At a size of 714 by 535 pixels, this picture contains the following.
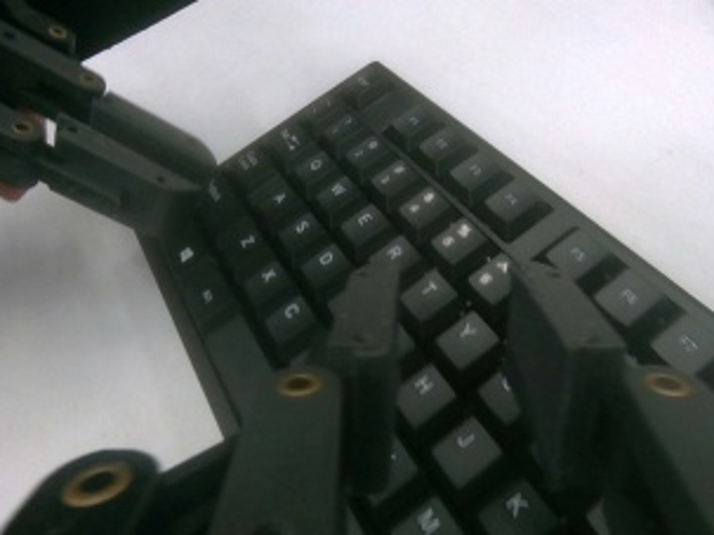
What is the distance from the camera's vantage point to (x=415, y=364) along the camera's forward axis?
143 mm

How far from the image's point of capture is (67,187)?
17.6cm

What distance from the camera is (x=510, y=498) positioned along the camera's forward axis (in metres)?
0.116

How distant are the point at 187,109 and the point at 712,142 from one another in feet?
0.822

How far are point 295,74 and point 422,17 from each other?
7.5 cm

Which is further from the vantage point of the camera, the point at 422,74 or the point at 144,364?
the point at 422,74

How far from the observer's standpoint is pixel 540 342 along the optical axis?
80 mm

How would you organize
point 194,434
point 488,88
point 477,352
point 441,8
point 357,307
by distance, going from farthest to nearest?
point 441,8 > point 488,88 > point 194,434 > point 477,352 > point 357,307

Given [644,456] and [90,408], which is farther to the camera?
[90,408]

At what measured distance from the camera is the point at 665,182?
173 millimetres

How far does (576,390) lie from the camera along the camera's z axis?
70 mm

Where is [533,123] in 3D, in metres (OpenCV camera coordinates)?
(0.074, -0.060, 0.208)

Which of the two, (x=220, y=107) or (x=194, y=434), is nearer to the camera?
(x=194, y=434)

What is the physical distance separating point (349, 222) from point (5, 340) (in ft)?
0.519

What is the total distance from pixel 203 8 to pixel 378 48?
14.8 centimetres

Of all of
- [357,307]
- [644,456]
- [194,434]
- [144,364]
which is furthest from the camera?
[144,364]

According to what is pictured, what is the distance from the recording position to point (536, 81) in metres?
0.221

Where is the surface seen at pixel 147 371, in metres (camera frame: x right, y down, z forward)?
(-0.076, 0.038, 0.197)

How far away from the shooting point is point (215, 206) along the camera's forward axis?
0.680 ft

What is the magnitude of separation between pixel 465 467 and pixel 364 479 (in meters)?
0.054

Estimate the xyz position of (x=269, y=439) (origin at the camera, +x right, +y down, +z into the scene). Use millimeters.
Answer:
(-10, 20, 62)

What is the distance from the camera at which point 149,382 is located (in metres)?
0.193

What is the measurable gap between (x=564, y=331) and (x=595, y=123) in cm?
15.6
